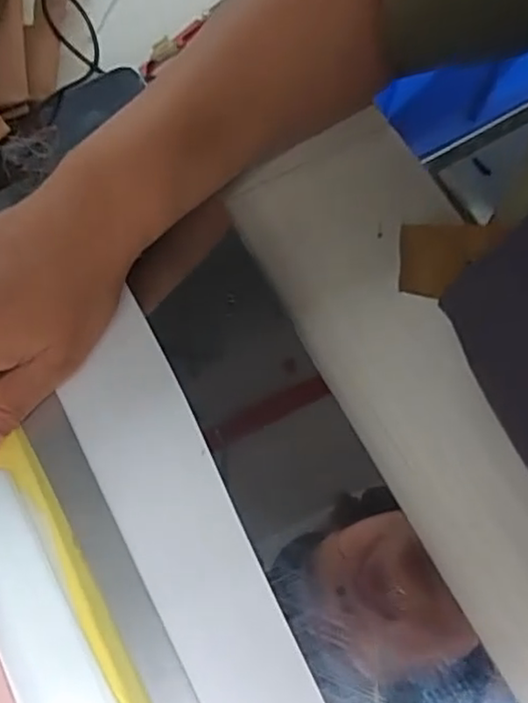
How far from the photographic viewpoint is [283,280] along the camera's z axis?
0.369 meters

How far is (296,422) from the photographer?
0.634 metres

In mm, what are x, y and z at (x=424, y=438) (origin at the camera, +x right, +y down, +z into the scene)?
(71, 46, 311)

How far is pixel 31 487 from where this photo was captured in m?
0.288

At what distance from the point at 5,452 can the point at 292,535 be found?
1.234 feet

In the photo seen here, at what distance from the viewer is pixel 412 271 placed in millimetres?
318

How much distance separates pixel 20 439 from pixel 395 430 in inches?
7.07

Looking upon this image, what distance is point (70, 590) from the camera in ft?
0.880

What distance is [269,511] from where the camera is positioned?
613 mm

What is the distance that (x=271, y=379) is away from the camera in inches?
25.09

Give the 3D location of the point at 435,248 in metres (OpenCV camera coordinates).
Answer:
(0.069, -0.038, 0.305)

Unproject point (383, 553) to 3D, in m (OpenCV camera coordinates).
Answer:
(0.090, 0.167, 0.506)

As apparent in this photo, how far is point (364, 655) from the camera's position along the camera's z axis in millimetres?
512

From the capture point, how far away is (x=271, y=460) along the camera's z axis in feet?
2.050
